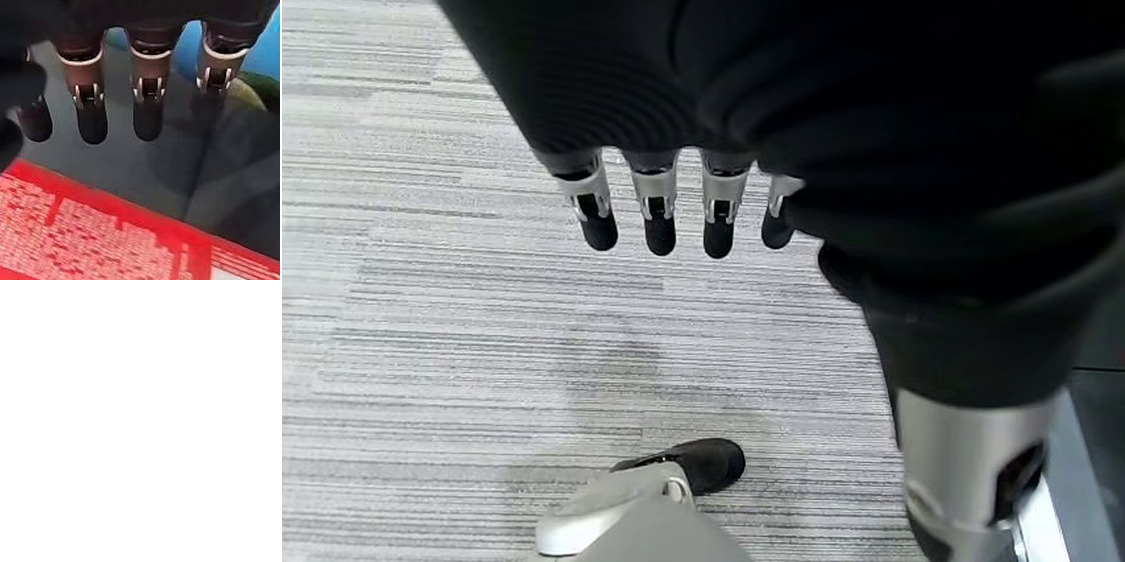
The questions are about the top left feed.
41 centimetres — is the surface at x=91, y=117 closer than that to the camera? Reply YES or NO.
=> YES.
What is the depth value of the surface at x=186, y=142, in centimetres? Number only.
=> 35.3
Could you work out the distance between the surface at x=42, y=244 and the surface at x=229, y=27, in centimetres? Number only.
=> 9.5
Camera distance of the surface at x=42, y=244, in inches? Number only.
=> 5.3
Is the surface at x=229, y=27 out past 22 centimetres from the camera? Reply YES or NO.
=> NO.
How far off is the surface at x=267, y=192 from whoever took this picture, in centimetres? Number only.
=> 24.3
